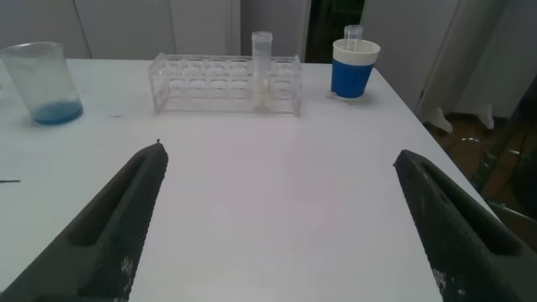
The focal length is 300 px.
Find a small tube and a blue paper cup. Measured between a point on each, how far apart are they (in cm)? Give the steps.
Small tube: pixel (354, 31), depth ~ 51.9 cm
Blue paper cup: pixel (354, 61), depth ~ 49.0 cm
Difference across the image ~ 6.5 cm
Depth difference = 51.9 - 49.0 = 2.9 cm
Total distance = sqrt(difference across the image**2 + depth difference**2) = sqrt(6.5**2 + 2.9**2) = 7.1 cm
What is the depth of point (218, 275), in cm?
27.1
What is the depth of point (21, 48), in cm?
43.4
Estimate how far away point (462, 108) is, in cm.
184.9
